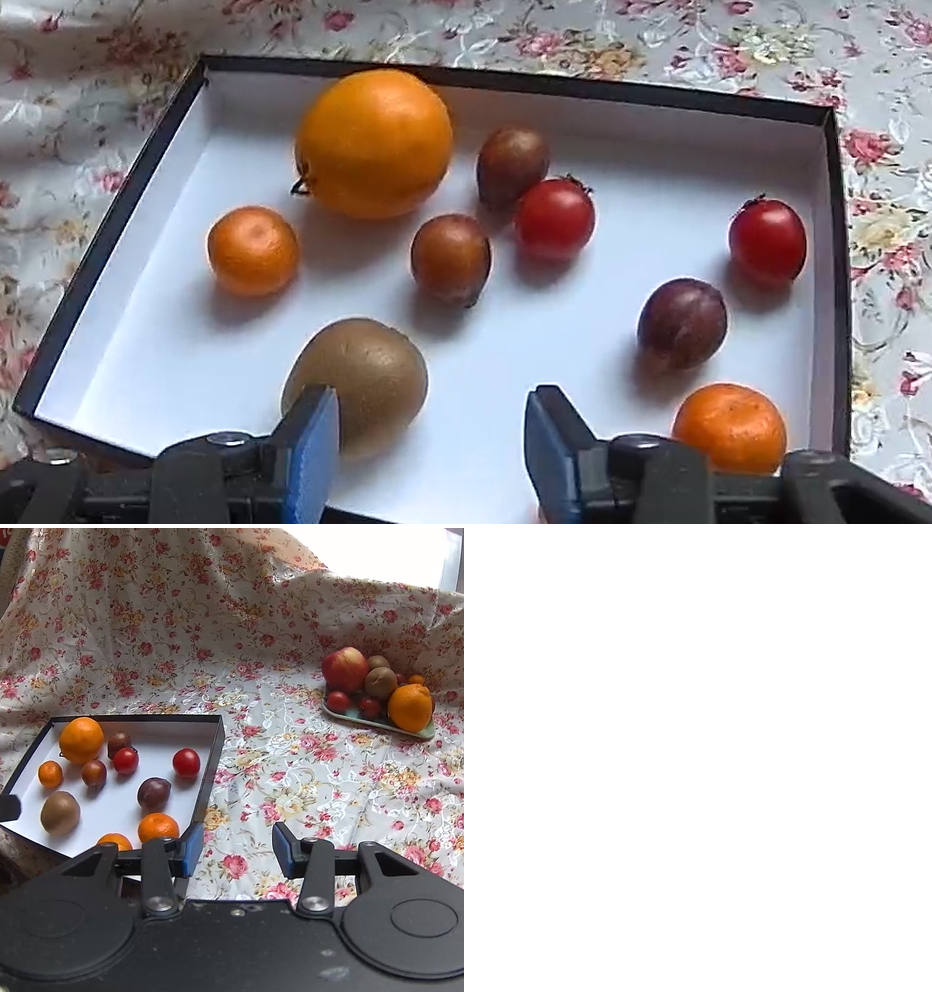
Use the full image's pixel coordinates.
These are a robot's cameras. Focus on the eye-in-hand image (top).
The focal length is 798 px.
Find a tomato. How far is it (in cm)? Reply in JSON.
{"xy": [554, 217], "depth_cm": 33.1}
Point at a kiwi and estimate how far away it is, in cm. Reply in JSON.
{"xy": [363, 382], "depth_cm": 28.6}
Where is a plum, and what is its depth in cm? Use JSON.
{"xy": [681, 323], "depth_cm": 29.1}
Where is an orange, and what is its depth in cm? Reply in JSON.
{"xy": [373, 143], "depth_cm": 33.1}
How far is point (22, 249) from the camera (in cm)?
37.7
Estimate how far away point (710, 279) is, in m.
0.329
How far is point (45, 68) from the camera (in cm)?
37.4
